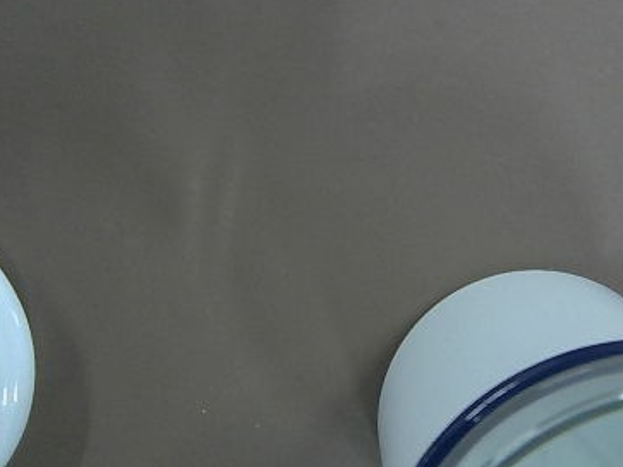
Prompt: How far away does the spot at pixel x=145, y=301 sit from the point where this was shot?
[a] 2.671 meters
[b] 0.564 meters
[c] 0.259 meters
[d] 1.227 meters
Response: [c]

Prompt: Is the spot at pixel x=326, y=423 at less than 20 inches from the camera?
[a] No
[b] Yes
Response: [b]

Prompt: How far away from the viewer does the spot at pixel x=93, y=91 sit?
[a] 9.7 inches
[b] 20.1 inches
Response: [a]

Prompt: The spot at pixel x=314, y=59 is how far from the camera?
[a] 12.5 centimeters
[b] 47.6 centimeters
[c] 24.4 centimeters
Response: [c]

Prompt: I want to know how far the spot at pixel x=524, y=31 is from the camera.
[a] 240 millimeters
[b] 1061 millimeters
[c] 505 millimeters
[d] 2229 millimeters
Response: [a]

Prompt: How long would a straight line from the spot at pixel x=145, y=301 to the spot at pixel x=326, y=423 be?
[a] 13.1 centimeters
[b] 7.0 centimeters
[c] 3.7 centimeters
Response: [b]

